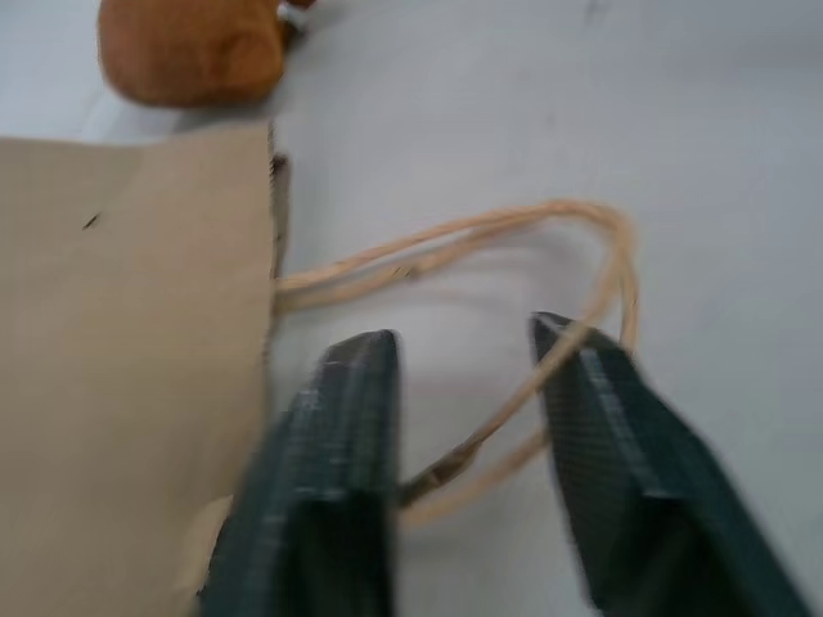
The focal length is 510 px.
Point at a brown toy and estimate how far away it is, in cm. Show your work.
Position in the image: (170, 52)
Endpoints: (99, 53), (283, 53)
Size in pixels = 283 - 99 = 184 px
Physical size ≈ 7.8 cm
Depth = focal length × physical size / size in pixels = 510 × 7.8 / 184 = 21.6 cm
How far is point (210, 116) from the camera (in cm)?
21.7
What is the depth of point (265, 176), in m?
0.175
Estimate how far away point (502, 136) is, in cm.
16.0
